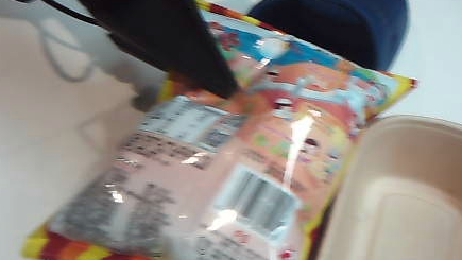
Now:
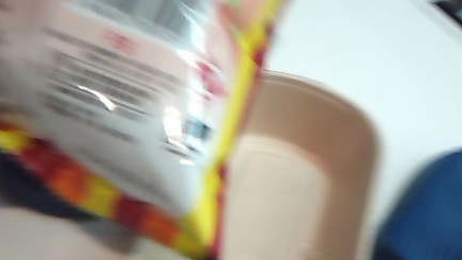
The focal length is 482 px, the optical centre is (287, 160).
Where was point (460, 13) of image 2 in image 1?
out of view
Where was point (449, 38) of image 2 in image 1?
out of view
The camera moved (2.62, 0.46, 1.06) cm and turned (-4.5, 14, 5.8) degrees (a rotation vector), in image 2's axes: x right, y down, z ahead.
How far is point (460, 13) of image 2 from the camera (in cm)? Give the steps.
In image 1: out of view, so can't triangulate
Estimated depth ≈ 47.2 cm
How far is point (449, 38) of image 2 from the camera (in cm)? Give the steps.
In image 1: out of view, so can't triangulate
Estimated depth ≈ 44.7 cm
